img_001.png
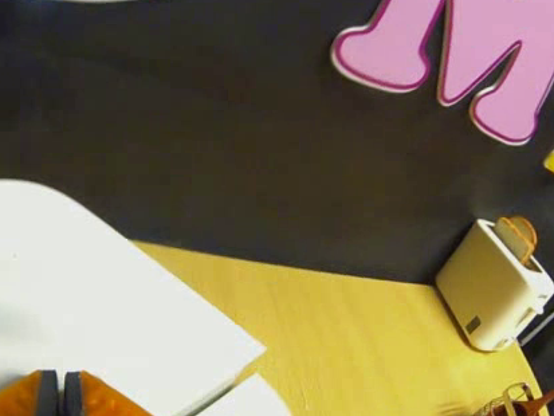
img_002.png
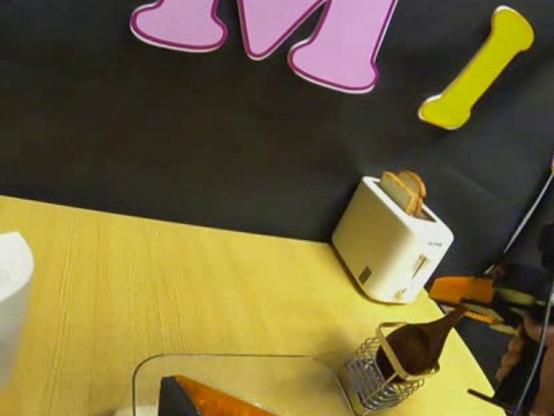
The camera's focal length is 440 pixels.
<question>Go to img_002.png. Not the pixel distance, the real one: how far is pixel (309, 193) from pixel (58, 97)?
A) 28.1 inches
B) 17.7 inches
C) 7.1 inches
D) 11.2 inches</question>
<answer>B)</answer>
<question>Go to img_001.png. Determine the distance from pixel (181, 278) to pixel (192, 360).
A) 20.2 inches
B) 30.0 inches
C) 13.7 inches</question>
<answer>C)</answer>
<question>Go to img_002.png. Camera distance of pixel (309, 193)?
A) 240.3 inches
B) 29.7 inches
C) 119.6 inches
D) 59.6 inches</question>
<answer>B)</answer>
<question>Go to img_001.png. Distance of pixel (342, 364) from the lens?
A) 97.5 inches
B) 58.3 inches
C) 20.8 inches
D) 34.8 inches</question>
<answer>C)</answer>
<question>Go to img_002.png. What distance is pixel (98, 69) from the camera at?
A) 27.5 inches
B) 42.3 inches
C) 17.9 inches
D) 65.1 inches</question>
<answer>C)</answer>
